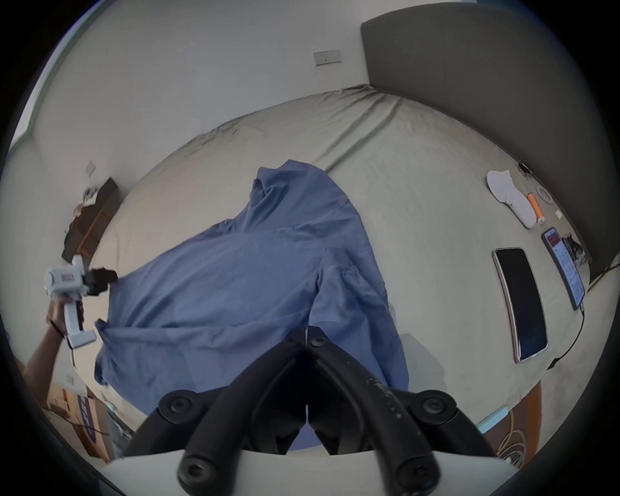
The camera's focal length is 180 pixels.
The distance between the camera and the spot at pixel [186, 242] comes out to 317 mm.
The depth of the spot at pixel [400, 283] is 192 mm.
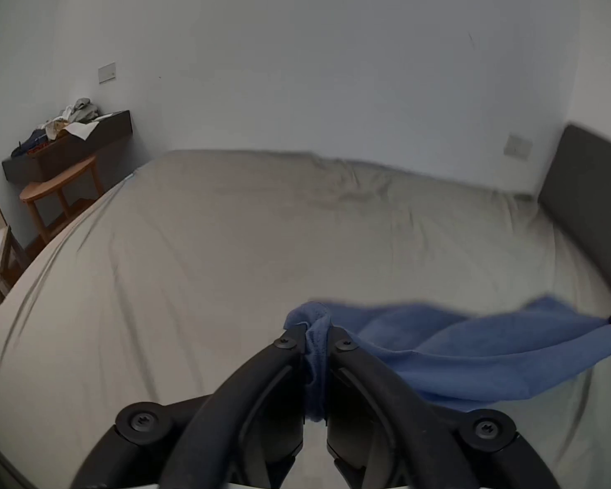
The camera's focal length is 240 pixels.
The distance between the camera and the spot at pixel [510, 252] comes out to 531 mm.
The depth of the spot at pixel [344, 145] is 931 mm.
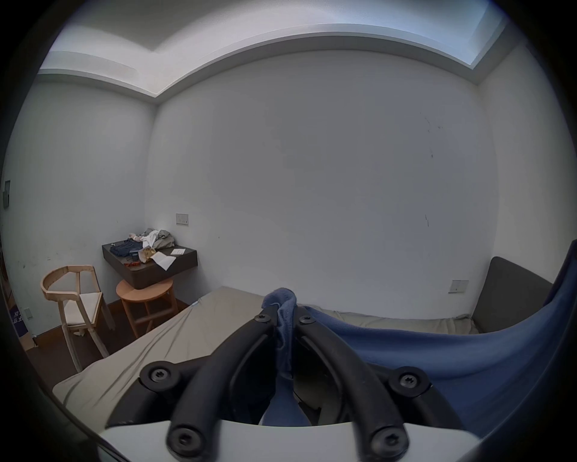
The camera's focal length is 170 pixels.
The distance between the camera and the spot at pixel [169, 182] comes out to 1330 mm.
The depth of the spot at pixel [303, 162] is 956 mm.
